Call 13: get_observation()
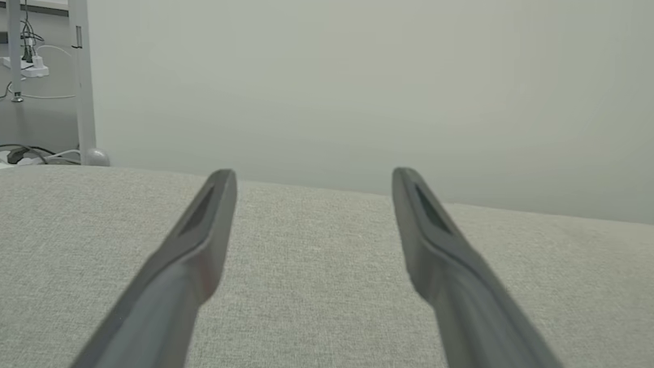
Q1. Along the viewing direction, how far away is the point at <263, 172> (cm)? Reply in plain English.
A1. Estimated at 71.6 cm.

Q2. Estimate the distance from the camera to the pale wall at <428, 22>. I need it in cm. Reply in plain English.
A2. Roughly 59.5 cm from the viewpoint.

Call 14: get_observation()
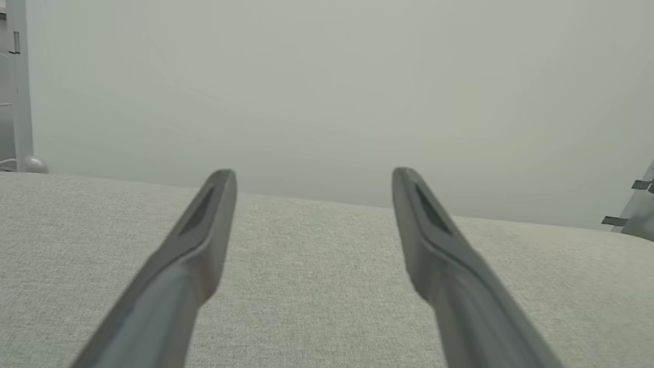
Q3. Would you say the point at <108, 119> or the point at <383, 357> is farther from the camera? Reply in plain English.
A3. Looks like the point at <108, 119>.

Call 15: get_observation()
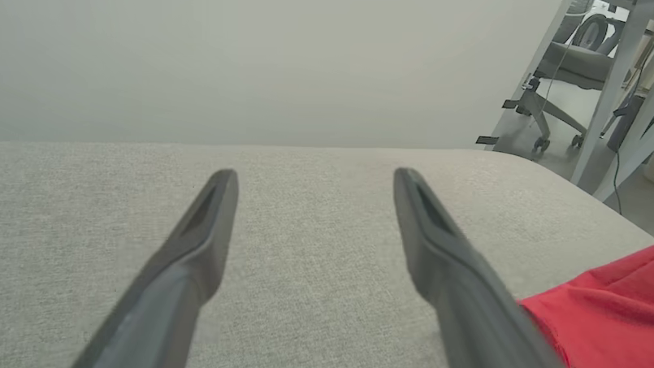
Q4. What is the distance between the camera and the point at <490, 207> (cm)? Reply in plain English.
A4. About 45.8 cm from the camera.

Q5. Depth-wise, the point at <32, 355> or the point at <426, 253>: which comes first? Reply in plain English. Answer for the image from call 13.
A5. Should be the point at <426, 253>.

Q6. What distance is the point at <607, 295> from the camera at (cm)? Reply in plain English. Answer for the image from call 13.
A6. About 38.1 cm.

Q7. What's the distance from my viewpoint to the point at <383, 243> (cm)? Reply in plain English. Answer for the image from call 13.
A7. Estimated at 38.8 cm.

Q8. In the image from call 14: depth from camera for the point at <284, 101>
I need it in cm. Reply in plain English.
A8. About 66.4 cm from the camera.

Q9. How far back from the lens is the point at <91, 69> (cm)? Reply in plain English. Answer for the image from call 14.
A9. I'd estimate 59.1 cm.

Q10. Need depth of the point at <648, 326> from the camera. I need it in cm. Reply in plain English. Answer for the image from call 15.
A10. The depth is 30.6 cm.

